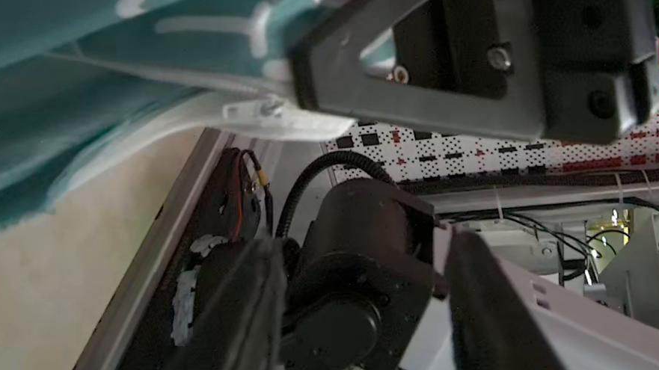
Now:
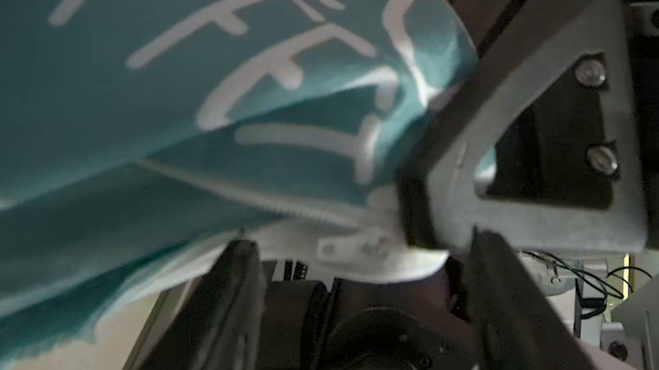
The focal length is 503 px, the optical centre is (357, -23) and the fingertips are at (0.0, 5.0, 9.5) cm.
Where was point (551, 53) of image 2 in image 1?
out of view
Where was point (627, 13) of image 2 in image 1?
out of view
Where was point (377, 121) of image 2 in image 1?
[267, 6]
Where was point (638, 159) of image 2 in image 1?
[535, 59]
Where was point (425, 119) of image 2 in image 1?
[320, 12]
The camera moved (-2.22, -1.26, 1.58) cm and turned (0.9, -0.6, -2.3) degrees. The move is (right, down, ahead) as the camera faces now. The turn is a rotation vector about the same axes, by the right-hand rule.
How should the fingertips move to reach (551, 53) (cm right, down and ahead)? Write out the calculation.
In image 1: out of view, so can't triangulate
Estimated depth ≈ 11.9 cm
Right of the camera = (x - centre x) * depth / focal length = (551 - 357) * 11.9 / 503 = 4.6 cm
Down from the camera = (y - centre y) * depth / focal length = (53 - (-23)) * 11.9 / 503 = 1.8 cm
Offset = (right, down, depth) - fingertips = (4.6, 1.8, 11.9) - (0.0, 5.0, 9.5) = (4.6, -3.2, 2.4) cm
Between the fingers? no
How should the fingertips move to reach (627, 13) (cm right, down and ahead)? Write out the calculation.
In image 1: out of view, so can't triangulate
Estimated depth ≈ 14.1 cm
Right of the camera = (x - centre x) * depth / focal length = (627 - 357) * 14.1 / 503 = 7.6 cm
Down from the camera = (y - centre y) * depth / focal length = (13 - (-23)) * 14.1 / 503 = 1.0 cm
Offset = (right, down, depth) - fingertips = (7.6, 1.0, 14.1) - (0.0, 5.0, 9.5) = (7.6, -4.0, 4.6) cm
Between the fingers? no
